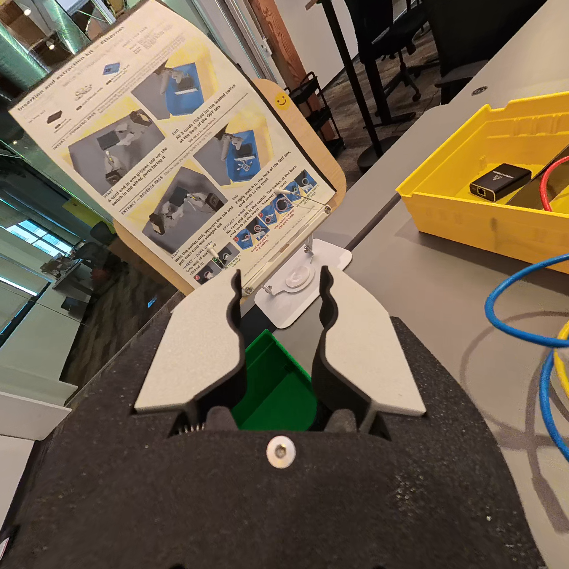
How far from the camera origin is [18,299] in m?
3.780

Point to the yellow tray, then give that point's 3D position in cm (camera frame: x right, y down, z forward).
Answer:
[461, 221], at (25.6, -9.1, 34.5)

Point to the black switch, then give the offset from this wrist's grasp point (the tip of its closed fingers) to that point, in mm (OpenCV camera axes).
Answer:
(500,181), offset (352, -158, 244)

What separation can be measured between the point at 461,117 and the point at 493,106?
2.55 inches

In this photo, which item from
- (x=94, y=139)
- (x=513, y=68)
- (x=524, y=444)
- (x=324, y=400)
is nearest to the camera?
(x=324, y=400)

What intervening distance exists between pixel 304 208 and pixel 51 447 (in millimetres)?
3415

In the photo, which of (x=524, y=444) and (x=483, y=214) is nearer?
(x=524, y=444)

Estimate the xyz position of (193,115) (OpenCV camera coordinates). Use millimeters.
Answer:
(-133, -249, 351)

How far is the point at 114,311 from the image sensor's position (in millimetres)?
3770

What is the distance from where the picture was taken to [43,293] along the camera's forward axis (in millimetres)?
4204

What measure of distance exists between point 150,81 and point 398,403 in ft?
1.591

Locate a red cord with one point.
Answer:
(545, 184)

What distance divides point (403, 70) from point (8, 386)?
16.544ft

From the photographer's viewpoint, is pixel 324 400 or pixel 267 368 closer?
pixel 324 400

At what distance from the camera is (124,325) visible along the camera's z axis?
10.358 ft

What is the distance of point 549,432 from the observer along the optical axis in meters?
0.214

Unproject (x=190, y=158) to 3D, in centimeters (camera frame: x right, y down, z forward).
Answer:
(-14.1, -18.7, 35.7)

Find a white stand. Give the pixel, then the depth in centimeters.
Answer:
(275, 303), 54.6 centimeters

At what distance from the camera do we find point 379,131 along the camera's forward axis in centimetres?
235.6

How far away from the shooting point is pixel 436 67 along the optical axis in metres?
2.447

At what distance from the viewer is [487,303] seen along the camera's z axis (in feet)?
0.803
